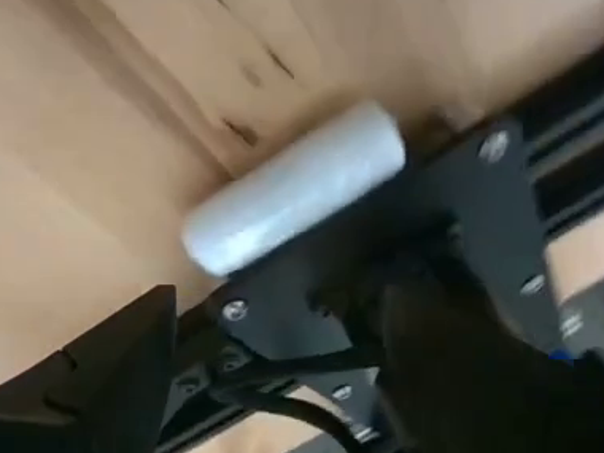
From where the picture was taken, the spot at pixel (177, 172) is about 0.188 m away.
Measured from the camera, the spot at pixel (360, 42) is 0.179 m away.
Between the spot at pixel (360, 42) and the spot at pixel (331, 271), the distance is 0.086 m.
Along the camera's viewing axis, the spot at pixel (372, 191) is 0.192 m out.
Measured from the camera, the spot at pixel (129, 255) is 0.208 m away.
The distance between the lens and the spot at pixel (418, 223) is 0.193 m.
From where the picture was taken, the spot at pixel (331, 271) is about 0.206 m away.
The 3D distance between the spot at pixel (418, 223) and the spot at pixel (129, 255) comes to 0.115 m.
